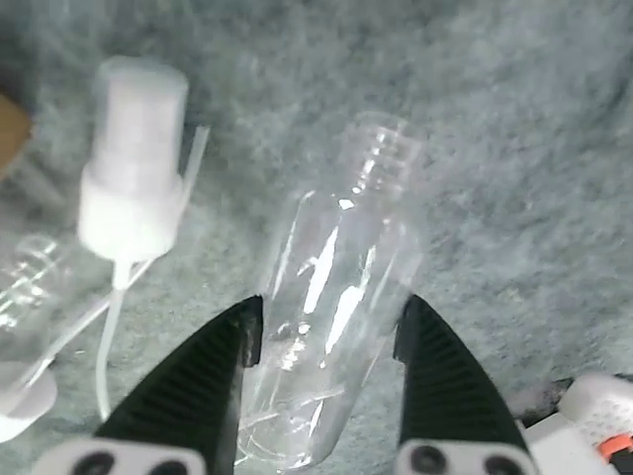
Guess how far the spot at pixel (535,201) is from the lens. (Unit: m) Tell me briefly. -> 0.153 meters from the camera.
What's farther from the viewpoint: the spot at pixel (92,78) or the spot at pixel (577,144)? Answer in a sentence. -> That would be the spot at pixel (577,144).
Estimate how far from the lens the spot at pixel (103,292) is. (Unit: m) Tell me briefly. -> Close to 0.141 meters.
